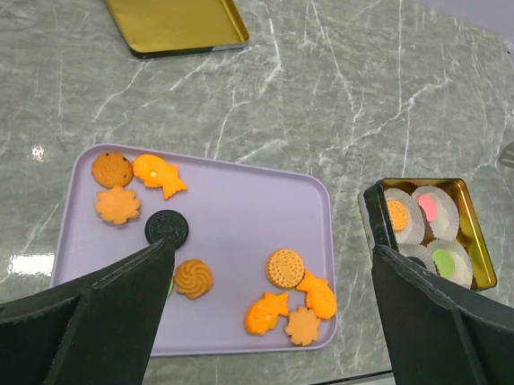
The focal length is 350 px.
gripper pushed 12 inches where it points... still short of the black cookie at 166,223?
No.
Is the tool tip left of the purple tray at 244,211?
No.
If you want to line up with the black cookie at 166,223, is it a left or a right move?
Left.
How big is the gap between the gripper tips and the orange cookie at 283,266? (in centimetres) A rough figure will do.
28 centimetres.
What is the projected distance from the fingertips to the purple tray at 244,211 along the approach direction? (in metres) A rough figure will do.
0.19 metres.
